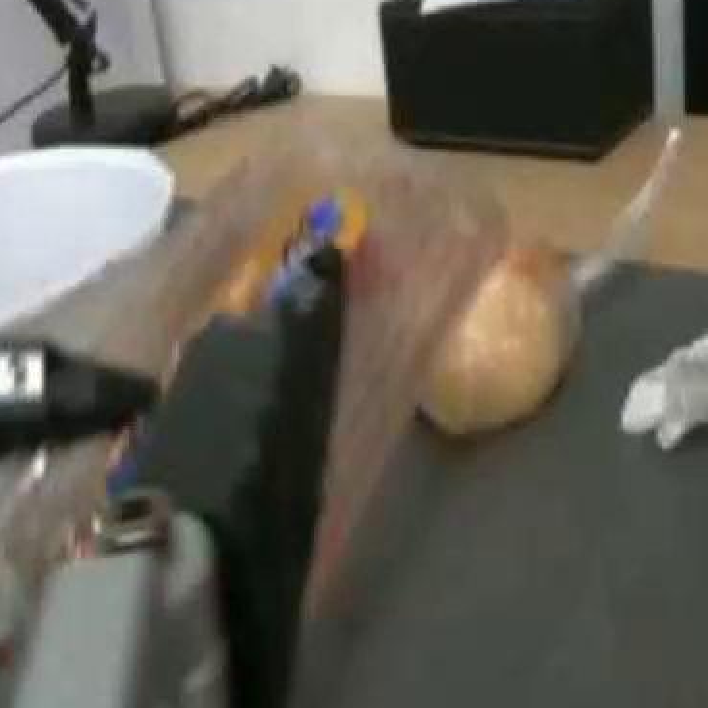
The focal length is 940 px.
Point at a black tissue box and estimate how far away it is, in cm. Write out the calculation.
Position in the image: (550, 72)
Edge pixels: (386, 72), (652, 62)
Size in the image = sqrt((652 - 386)**2 + (72 - 62)**2) = 266 px
Physical size ~ 23.3 cm
Distance = focal length * physical size / size in the image = 940 * 23.3 / 266 = 82.3 cm
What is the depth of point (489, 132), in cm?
80.9
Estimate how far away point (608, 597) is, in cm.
35.2
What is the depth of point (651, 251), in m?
0.593
